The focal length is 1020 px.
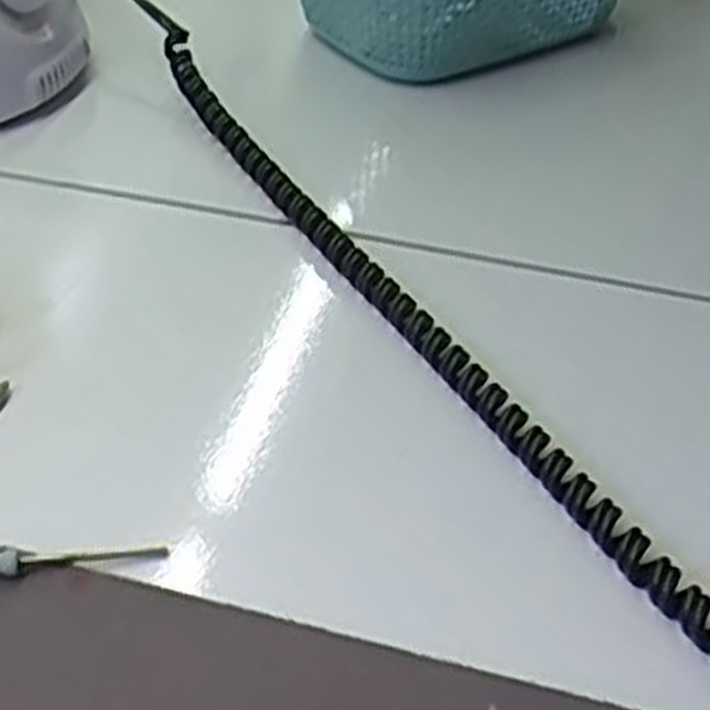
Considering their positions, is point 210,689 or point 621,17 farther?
point 621,17

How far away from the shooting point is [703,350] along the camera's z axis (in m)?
0.381

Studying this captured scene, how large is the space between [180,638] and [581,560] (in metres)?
0.108

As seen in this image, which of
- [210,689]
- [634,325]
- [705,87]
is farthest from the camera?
[705,87]

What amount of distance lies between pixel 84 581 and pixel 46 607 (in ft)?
0.035

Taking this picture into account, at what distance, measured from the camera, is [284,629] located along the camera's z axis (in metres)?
0.249

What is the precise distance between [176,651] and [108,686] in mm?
17

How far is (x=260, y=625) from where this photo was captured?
250mm

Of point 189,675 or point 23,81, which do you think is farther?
point 23,81

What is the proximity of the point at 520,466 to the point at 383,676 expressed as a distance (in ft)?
0.257

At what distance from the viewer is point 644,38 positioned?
52.4 centimetres

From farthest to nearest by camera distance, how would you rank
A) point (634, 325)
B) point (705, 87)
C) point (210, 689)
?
point (705, 87)
point (634, 325)
point (210, 689)

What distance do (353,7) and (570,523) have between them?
0.277 meters

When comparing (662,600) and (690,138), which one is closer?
(662,600)

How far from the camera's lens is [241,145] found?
41.0 centimetres

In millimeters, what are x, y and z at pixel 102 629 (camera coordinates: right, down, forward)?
(-60, 65, 247)

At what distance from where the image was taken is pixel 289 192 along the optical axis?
383 millimetres

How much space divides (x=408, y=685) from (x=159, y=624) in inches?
2.39

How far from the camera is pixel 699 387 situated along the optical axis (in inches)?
15.68

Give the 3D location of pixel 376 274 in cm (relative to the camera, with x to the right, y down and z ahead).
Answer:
(0.7, -2.8, 34.9)

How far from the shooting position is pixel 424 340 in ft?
1.070

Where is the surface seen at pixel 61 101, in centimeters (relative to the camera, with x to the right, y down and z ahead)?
(-13.2, -11.4, 45.0)

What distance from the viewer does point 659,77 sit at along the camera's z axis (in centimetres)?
52.0
